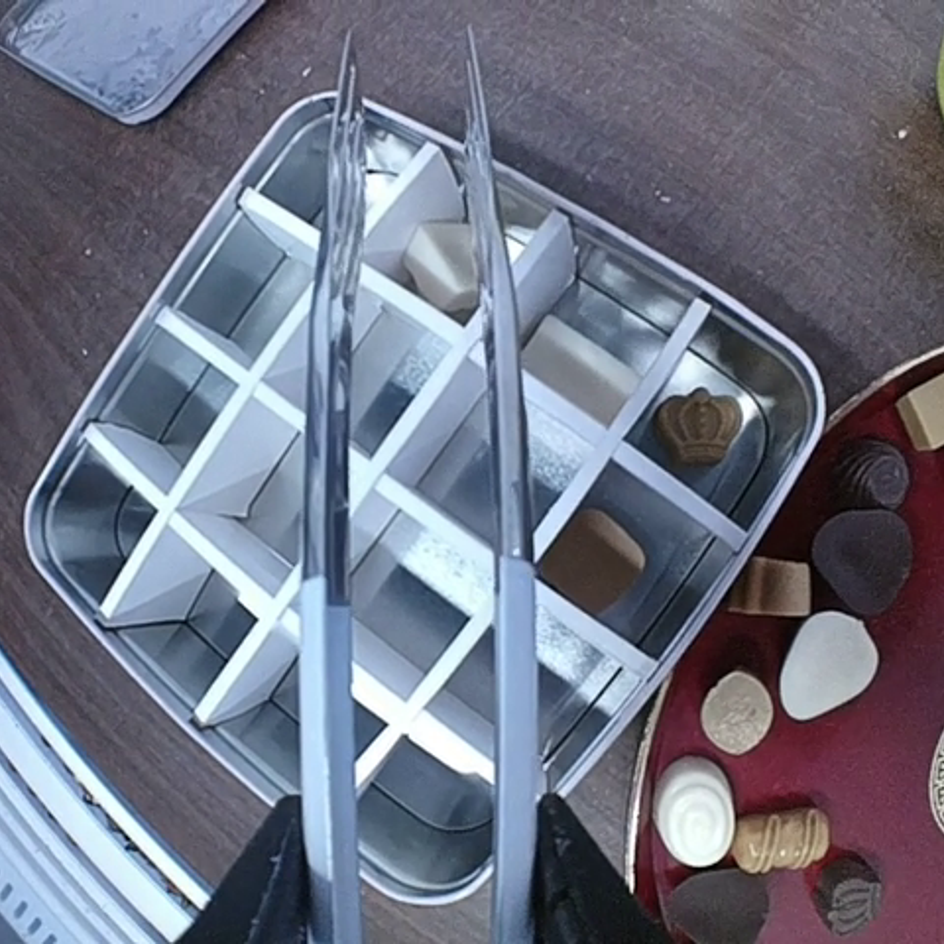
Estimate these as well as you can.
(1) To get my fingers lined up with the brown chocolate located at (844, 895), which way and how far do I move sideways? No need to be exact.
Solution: Just about 14 cm to the right.
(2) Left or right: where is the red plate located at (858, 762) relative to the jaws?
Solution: Right, that's it.
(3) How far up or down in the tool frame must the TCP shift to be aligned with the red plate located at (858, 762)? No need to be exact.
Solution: Move the gripper 7 cm down.
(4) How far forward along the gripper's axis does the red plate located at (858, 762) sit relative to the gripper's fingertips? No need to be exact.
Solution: 6 cm ahead.
